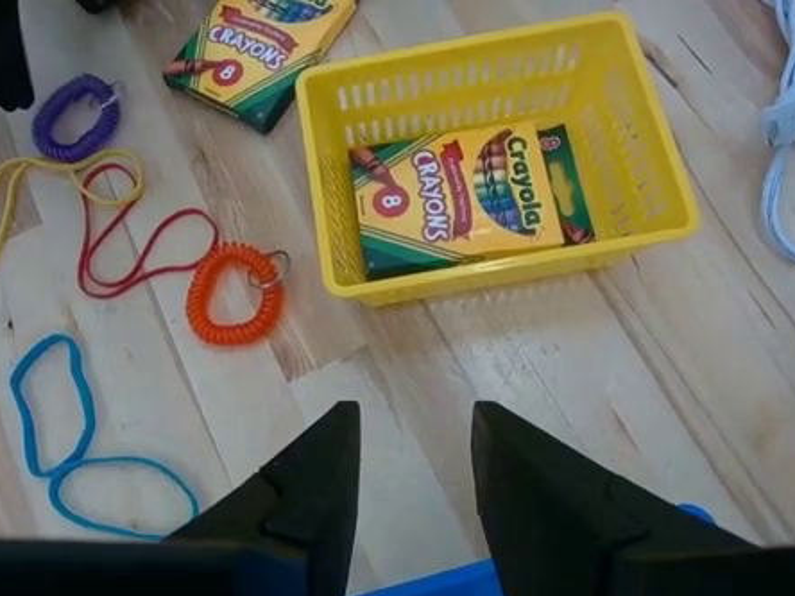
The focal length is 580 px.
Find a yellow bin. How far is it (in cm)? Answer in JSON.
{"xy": [557, 72], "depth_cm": 28.2}
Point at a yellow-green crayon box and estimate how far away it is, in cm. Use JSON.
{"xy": [453, 188], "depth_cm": 29.1}
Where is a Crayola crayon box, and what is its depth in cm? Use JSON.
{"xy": [262, 38], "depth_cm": 33.1}
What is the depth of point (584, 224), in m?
0.288
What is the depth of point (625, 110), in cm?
26.4
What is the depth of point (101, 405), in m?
0.291
